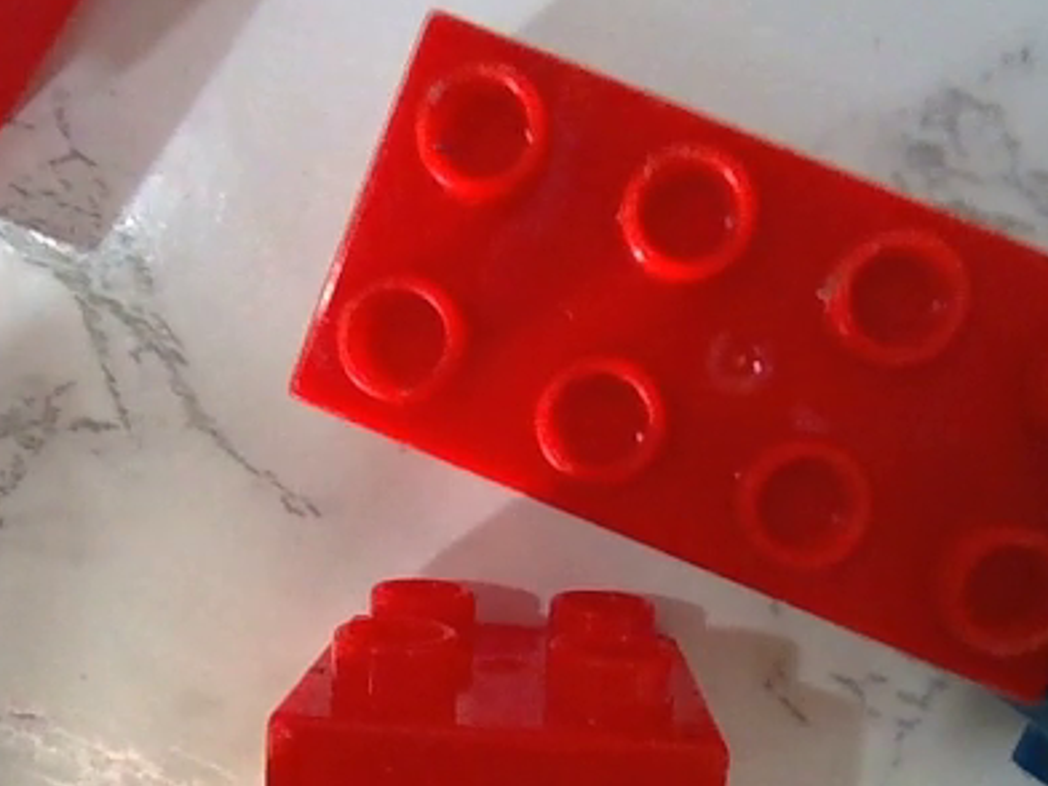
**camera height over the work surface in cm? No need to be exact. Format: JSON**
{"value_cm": 10}

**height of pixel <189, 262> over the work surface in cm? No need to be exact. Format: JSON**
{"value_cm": 0}

